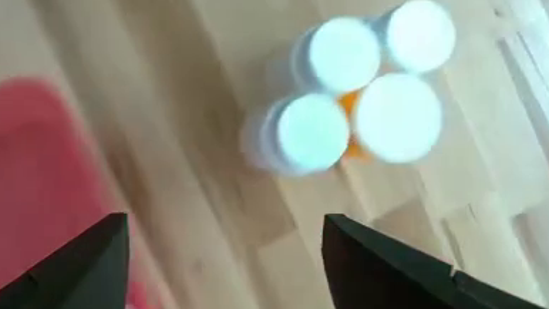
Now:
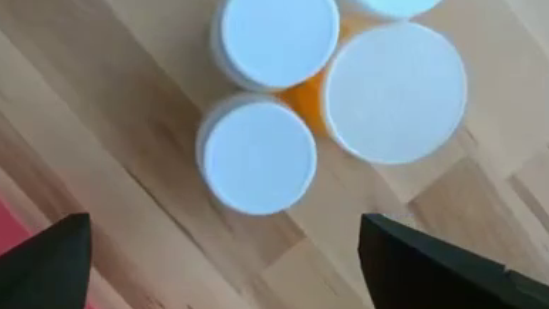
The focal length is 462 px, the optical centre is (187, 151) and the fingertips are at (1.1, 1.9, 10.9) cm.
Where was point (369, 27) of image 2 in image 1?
[392, 72]
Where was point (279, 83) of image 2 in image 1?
[337, 87]
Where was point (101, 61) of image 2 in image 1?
[183, 58]
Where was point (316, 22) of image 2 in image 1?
[366, 56]
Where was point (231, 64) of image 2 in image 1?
[305, 69]
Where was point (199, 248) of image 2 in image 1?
[215, 214]
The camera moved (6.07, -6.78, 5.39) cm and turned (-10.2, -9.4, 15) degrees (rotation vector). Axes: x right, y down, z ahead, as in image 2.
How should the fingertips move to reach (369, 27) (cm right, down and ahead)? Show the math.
Same point in image 1: (392, 72)
Lens distortion: small
Corrected for the turn = (392, 72) rotated by (10.2, 9.4, -15) degrees = (462, -98)
Shift in y = -98 - 27 = -125 px
Pixels from centre = -98 - 151 = -249 px
Depth = (focal length · move down - pixels from centre · move ahead) / shift = (462 · (-6.78) - (-249) · 5.39) / (-125) = (-3132.36 - (-1342.11)) / (-125) = -1790.25 / (-125) = 14.3 cm
Right of the camera = (x - centre x) · depth / focal length = (369 - 187) · 14.3 / 462 = 5.6 cm
Down from the camera = (y - centre y) · depth / focal length = (27 - 151) · 14.3 / 462 = -3.8 cm
Offset = (right, down, depth) - fingertips = (5.6, -3.8, 14.3) - (1.1, 1.9, 10.9) = (4.5, -5.7, 3.4) cm
Would the fingertips close on that exact spot? no
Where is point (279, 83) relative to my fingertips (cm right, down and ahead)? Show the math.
Same point in image 1: (337, 87)
Lens distortion: small
Corrected for the turn = (337, 87) rotated by (10.2, 9.4, -15) degrees = (399, -60)
Shift in y = -60 - 83 = -143 px
Pixels from centre = -60 - 151 = -211 px
Depth = (focal length · move down - pixels from centre · move ahead) / shift = (462 · (-6.78) - (-211) · 5.39) / (-143) = (-3132.36 - (-1137.29)) / (-143) = -1995.07 / (-143) = 14.0 cm
Right of the camera = (x - centre x) · depth / focal length = (279 - 187) · 14.0 / 462 = 2.8 cm
Down from the camera = (y - centre y) · depth / focal length = (83 - 151) · 14.0 / 462 = -2.1 cm
Offset = (right, down, depth) - fingertips = (2.8, -2.1, 14.0) - (1.1, 1.9, 10.9) = (1.7, -4.0, 3.1) cm
Would the fingertips close on that exact spot? no
